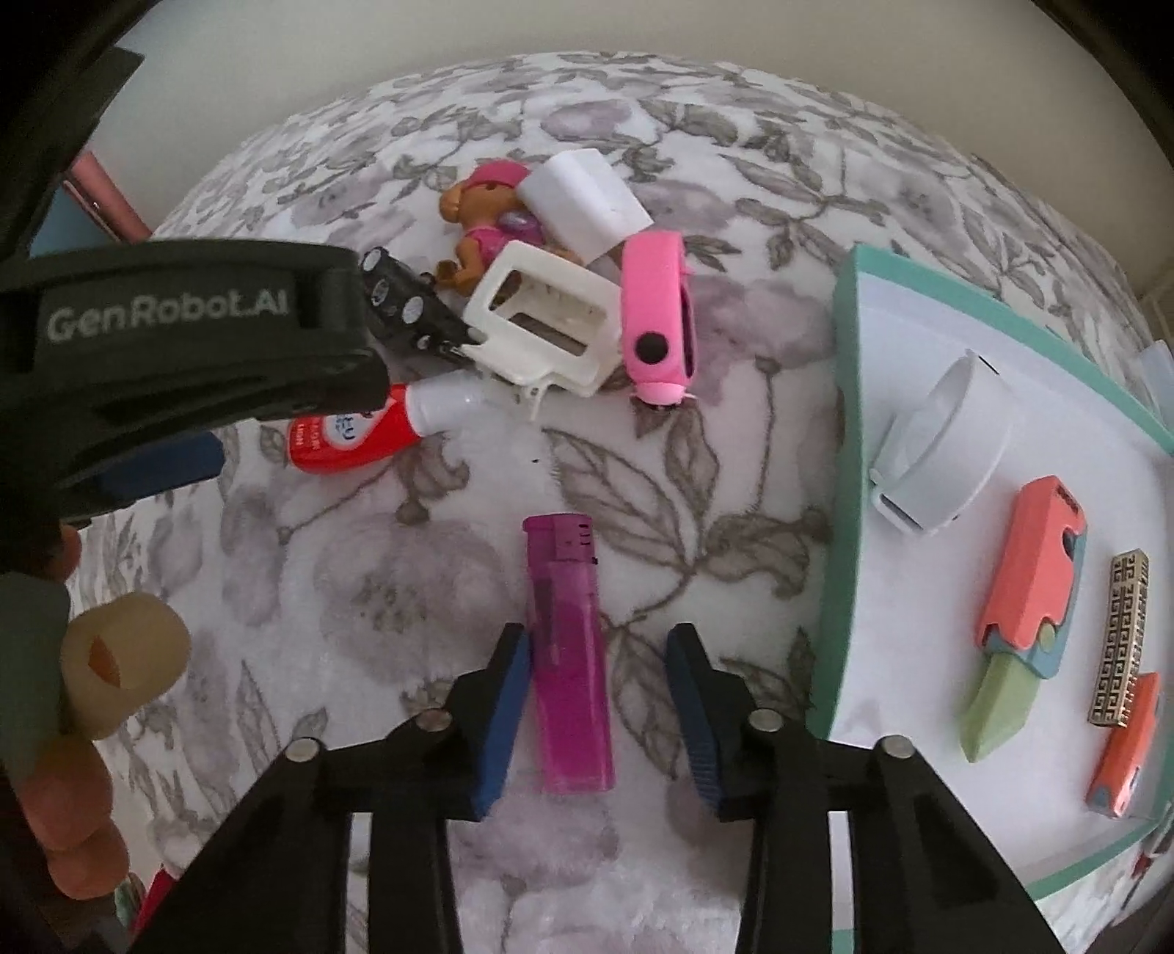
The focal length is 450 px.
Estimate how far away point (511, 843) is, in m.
0.11
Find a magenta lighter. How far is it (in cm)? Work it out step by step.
Pixel: (569, 650)
Opposite edges: (532, 657), (604, 650)
Span in pixels = √((604 − 532)² + (657 − 650)²) = 72 px
Real span ≈ 1.9 cm
Depth = focal length × real span ÷ span in pixels = 450 × 1.9 ÷ 72 = 11.9 cm
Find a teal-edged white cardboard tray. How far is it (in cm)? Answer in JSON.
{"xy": [899, 664], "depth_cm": 11.2}
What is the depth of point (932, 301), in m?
0.13
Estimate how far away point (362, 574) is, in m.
0.14
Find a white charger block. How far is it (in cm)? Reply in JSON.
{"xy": [580, 200], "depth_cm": 12.8}
